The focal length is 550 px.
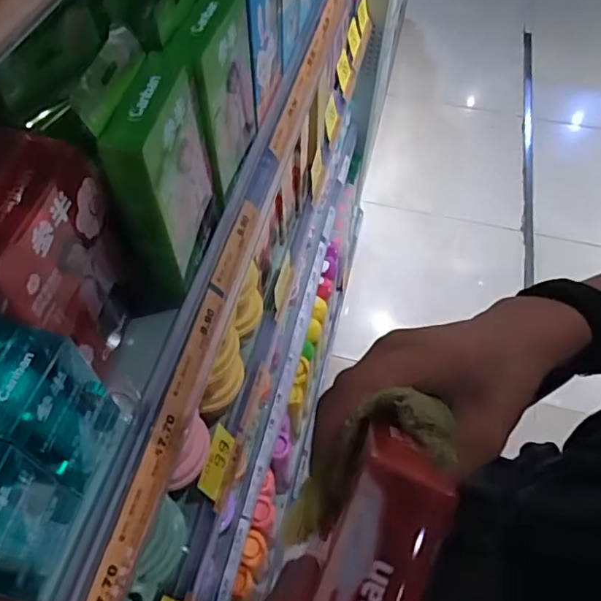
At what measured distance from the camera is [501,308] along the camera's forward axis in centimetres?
33.6

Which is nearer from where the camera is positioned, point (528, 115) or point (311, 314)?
point (311, 314)

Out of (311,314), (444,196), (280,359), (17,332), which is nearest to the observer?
(17,332)

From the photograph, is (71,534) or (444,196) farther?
(444,196)

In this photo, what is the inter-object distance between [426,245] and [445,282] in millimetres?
141

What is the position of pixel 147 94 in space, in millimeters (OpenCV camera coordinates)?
(-86, -116, 302)

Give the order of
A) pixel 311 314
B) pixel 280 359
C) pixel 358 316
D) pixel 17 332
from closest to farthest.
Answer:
pixel 17 332, pixel 280 359, pixel 311 314, pixel 358 316

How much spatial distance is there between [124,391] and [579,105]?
7.887 ft

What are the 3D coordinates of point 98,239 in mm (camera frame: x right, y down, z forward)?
(-121, -37, 326)

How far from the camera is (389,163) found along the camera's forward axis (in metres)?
2.037

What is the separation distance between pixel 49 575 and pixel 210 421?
0.344 m

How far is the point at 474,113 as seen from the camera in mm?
2143

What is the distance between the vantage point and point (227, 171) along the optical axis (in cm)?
42.9

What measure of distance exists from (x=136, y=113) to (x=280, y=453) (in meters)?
0.832

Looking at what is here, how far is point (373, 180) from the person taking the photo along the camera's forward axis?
201.8 cm

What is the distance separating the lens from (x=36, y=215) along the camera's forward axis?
0.268m

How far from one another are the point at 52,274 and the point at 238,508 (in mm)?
680

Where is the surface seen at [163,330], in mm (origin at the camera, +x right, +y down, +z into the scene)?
(-98, 21, 393)

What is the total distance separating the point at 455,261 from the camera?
6.128ft

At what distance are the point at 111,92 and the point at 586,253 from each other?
6.277 feet

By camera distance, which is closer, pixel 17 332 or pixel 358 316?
pixel 17 332

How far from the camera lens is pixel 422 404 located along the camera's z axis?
236mm

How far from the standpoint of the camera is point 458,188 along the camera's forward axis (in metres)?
2.124
